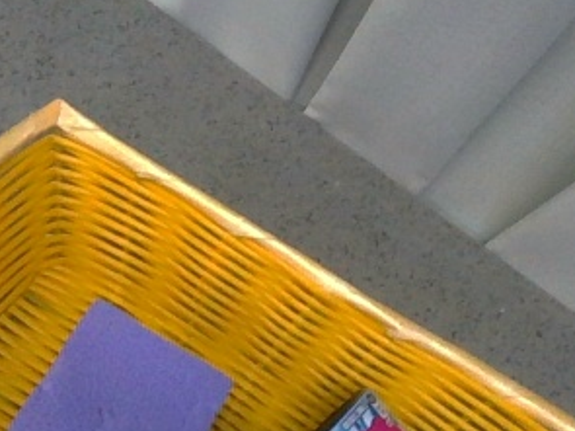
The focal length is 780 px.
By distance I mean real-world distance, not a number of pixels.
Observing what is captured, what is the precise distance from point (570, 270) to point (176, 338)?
20.7 cm

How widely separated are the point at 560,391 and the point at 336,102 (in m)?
0.186

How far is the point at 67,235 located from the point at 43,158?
1.51 inches

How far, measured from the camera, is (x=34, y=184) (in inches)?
12.73

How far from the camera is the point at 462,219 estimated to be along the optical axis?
0.443m

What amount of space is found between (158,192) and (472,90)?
0.160 metres

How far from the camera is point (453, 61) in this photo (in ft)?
1.212

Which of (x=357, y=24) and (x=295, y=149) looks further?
(x=295, y=149)

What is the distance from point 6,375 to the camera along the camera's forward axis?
31.4 centimetres

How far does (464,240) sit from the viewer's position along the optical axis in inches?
17.46

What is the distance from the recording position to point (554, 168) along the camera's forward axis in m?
0.390

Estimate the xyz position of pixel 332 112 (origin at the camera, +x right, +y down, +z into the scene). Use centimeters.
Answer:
(2.4, -5.8, 43.7)

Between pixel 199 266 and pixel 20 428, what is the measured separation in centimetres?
11.2

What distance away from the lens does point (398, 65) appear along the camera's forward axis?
384 millimetres

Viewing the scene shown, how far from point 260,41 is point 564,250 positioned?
194 mm

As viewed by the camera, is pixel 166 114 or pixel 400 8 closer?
pixel 400 8

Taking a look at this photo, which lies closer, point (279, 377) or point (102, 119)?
point (279, 377)

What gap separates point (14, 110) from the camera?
388 millimetres

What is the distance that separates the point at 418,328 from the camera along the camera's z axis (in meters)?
0.326

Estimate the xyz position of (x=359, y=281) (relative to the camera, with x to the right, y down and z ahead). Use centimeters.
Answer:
(3.6, 3.3, 40.5)

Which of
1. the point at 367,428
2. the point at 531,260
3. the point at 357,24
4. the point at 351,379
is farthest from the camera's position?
the point at 531,260

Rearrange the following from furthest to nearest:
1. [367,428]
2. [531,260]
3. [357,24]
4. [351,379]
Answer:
[531,260] > [357,24] > [351,379] > [367,428]

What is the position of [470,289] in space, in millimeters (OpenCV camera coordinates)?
(96, 39, 427)
